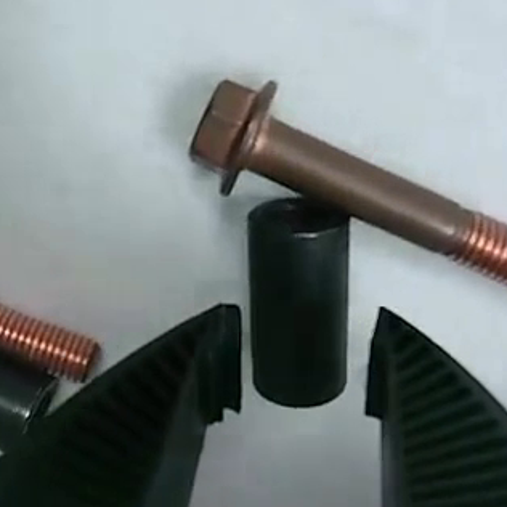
The breadth of the black sleeve at x=297, y=300 is about 0.018 m.
The distance separating the black sleeve at x=297, y=300 and the bolt at x=392, y=210 is roughly 0.023 m.
The camera sees the black sleeve at x=297, y=300 at a depth of 0.126 m.
